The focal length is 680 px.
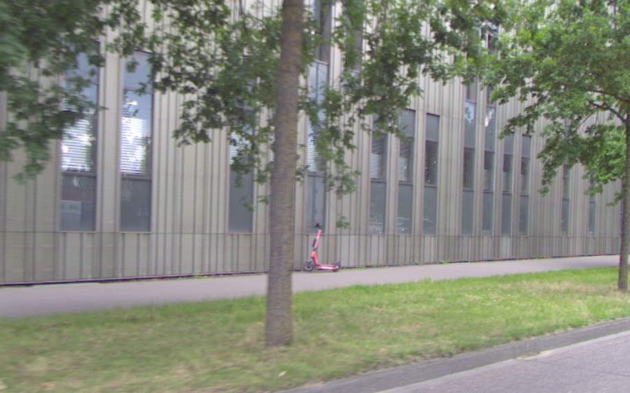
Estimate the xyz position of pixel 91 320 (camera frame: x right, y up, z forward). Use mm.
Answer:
(-3000, -1603, 8790)

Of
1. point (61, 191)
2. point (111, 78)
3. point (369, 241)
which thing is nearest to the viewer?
point (61, 191)

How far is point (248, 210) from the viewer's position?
1594 cm

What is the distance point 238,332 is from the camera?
331 inches

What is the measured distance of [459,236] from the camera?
22.8 meters

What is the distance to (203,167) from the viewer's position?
49.7 ft

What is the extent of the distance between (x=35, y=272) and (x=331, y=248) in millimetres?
8276

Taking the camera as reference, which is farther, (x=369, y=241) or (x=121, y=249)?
(x=369, y=241)

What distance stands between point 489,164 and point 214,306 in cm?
1627

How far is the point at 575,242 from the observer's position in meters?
29.1

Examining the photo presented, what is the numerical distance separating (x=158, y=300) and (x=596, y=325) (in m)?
6.67

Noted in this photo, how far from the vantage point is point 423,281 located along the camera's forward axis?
14978 millimetres

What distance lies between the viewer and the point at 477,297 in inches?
486

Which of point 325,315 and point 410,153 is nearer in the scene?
point 325,315

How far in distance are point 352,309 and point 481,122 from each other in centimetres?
1453

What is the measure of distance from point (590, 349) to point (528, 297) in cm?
392

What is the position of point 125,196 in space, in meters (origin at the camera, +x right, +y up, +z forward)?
(-3.91, 0.01, 13.67)

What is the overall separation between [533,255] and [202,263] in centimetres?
1556

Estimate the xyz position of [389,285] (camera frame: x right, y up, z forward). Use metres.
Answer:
(1.48, -1.73, 13.79)

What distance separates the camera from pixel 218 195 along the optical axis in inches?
606

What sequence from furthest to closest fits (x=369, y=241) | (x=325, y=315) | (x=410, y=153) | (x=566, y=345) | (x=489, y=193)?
(x=489, y=193), (x=410, y=153), (x=369, y=241), (x=325, y=315), (x=566, y=345)

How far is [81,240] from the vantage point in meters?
12.9

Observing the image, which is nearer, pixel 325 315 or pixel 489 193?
pixel 325 315
